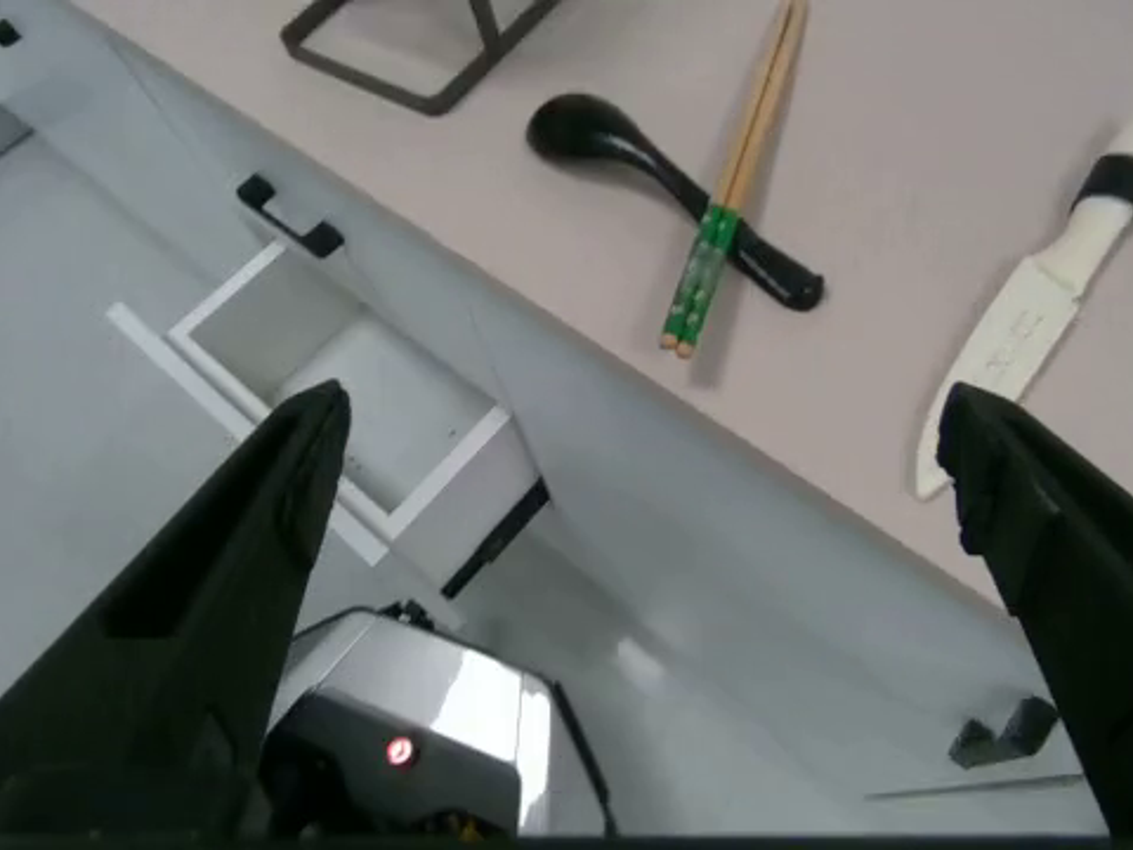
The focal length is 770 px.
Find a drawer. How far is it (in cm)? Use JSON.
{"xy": [282, 334], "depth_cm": 79.2}
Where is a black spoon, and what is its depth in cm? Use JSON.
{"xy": [581, 128], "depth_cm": 34.3}
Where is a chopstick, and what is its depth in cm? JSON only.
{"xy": [732, 190], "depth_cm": 32.3}
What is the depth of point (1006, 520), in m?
0.10
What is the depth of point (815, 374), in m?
0.30
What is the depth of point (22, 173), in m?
1.53
